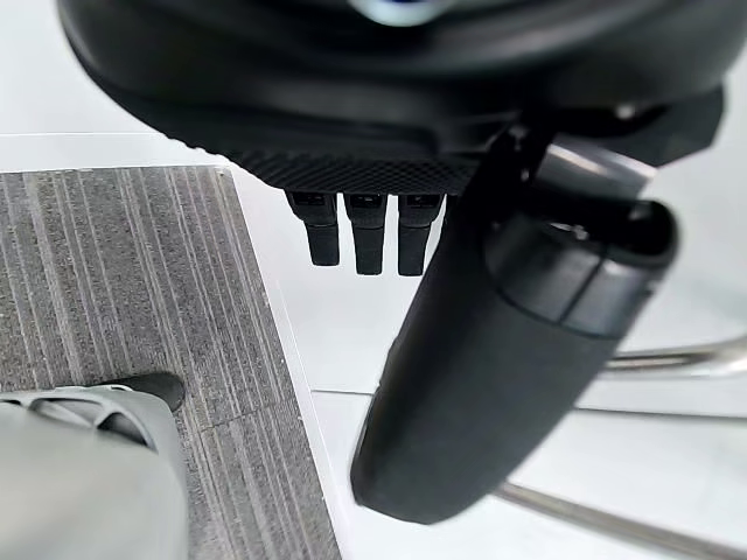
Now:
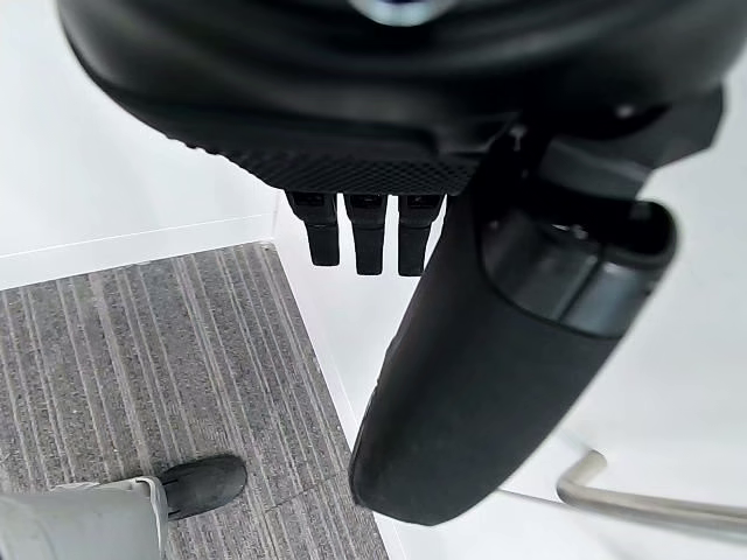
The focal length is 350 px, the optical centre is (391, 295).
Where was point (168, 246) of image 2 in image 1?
[112, 154]
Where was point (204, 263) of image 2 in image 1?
[152, 179]
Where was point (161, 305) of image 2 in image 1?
[101, 217]
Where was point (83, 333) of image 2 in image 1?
[14, 235]
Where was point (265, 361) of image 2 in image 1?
[211, 289]
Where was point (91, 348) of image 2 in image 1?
[22, 252]
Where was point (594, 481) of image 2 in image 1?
hidden
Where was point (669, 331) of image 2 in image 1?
hidden
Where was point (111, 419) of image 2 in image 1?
[41, 327]
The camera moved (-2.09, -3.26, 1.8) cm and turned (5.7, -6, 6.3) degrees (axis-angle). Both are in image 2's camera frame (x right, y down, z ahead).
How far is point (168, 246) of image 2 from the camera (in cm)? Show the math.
Match in image 1: (112, 154)
Lens distortion: small
Corrected for the turn = (112, 154) rotated by (-5.7, 6, -6.3) degrees = (164, 228)
Shift in y = 228 - 246 = -18 px
Pixels from centre = 228 - 295 = -67 px
Depth = (focal length * move down - pixels from centre * move ahead) / shift = (350 * (-3.26) - (-67) * 1.8) / (-18) = (-1141 - (-120.6)) / (-18) = -1020.4 / (-18) = 56.7 cm
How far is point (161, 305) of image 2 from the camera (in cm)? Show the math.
Match in image 1: (101, 217)
Lens distortion: small
Corrected for the turn = (101, 217) rotated by (-5.7, 6, -6.3) degrees = (157, 285)
Shift in y = 285 - 305 = -20 px
Pixels from centre = 285 - 295 = -10 px
Depth = (focal length * move down - pixels from centre * move ahead) / shift = (350 * (-3.26) - (-10) * 1.8) / (-20) = (-1141 - (-18)) / (-20) = -1123 / (-20) = 56.1 cm
